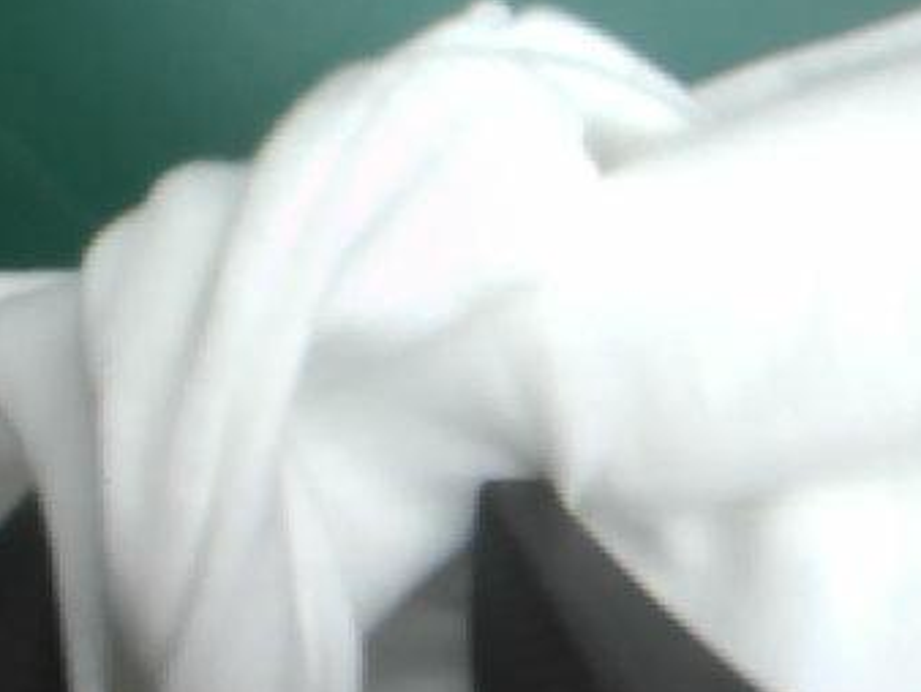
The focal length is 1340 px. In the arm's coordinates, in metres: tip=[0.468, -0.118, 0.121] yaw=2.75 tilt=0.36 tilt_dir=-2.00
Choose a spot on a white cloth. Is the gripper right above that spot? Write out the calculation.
White cloth: at (816, 320)
Going straight down, the gripper lands at: (303, 577)
Gap right in the picture ≈ 0.046 m
Gap up in the picture ≈ 0.021 m
Picture right, in the arm's axes = (cos(yaw), sin(yaw)) = (cos(2.75), sin(2.75)) = (-0.924, 0.382)
Picture up, in the arm's axes = (-sin(yaw), cos(yaw)) = (-0.382, -0.924)
Move = gap right × picture right + gap up × picture up = 0.046 × (-0.924, 0.382) + 0.021 × (-0.382, -0.924) = (-0.051, -0.002) m
Target = tip + move = (0.468, -0.118) + (-0.051, -0.002) = (0.417, -0.120) m
Distance to move = √((-0.051)² + (-0.002)²) = 0.051 m
Lined up (within 0.02 m)? 0.051 ≥ 0.02, so no
